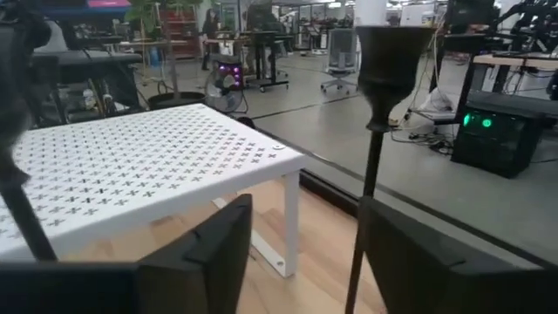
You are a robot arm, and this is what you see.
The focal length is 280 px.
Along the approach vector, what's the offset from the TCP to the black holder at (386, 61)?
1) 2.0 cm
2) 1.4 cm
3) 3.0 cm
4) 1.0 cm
3
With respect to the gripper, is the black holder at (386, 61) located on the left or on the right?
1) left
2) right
2
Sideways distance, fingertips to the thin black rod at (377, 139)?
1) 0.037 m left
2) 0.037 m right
2
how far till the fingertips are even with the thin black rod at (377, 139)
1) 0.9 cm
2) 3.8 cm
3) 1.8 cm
2
